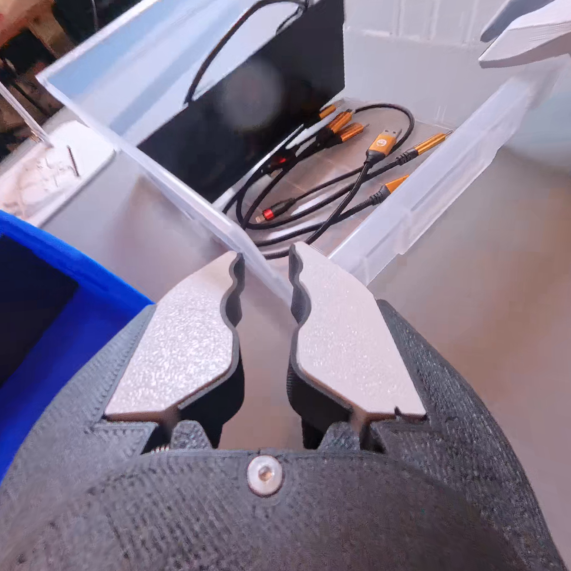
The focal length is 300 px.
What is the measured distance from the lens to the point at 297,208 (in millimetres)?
236

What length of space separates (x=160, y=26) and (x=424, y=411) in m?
0.345

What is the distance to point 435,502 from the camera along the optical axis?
0.165 ft

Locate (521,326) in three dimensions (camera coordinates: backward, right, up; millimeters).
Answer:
(-166, 122, -20)

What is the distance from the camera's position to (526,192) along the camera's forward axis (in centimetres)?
19.6

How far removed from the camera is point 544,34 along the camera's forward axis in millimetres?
148

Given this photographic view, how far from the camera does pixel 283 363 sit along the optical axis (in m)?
0.189

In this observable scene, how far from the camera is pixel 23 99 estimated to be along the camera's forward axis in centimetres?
214.6

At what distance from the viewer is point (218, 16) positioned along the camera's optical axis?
0.905 feet

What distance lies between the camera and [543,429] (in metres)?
0.147

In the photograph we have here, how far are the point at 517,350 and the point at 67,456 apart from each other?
19.0cm

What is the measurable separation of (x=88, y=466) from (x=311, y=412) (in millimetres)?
47

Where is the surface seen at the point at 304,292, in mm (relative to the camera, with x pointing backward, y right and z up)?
(-99, 6, -2)

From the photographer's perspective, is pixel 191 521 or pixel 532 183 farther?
pixel 532 183

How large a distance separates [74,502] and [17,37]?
177.2 centimetres

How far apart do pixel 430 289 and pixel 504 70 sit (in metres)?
0.173

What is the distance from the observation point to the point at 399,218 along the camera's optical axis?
5.86 inches

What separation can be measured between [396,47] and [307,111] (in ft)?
0.253

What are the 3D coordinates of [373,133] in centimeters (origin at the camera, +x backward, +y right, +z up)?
(-25.0, 7.3, 12.9)
